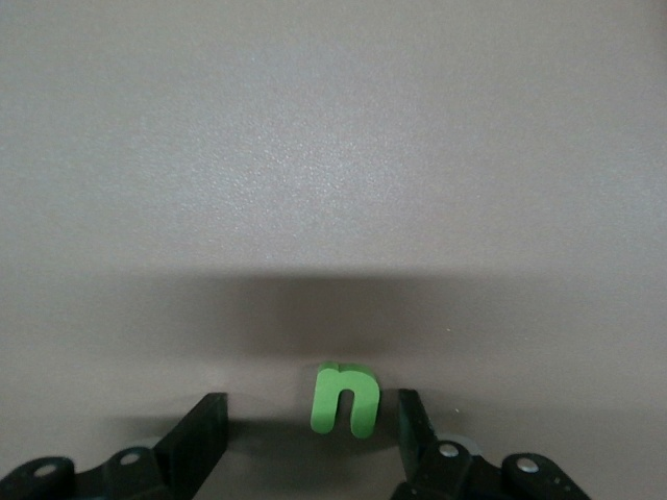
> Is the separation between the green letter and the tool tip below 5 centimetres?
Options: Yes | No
Yes
